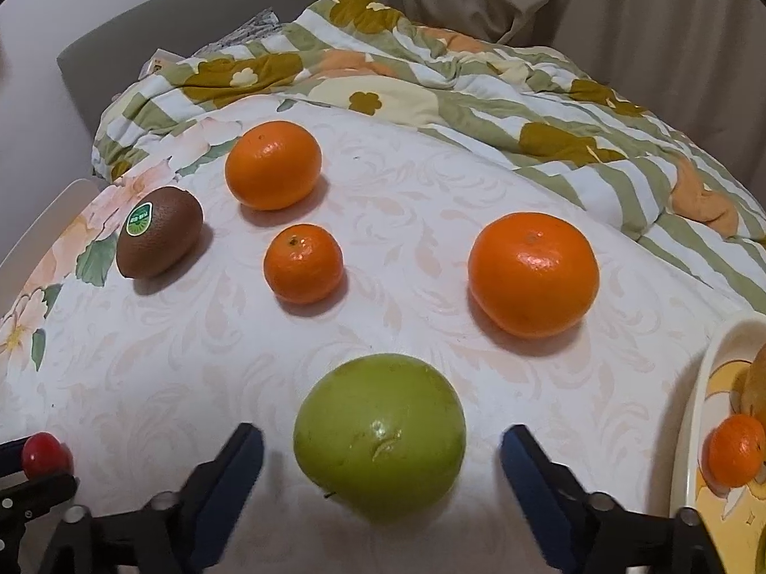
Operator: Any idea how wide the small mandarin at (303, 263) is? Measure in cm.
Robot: 3.6
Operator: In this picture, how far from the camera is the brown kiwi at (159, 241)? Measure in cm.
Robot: 15.9
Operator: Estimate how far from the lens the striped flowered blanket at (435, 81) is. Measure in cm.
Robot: 64.0
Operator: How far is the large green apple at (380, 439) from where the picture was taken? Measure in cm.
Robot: 8.9
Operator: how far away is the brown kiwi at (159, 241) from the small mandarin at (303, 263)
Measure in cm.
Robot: 9.3
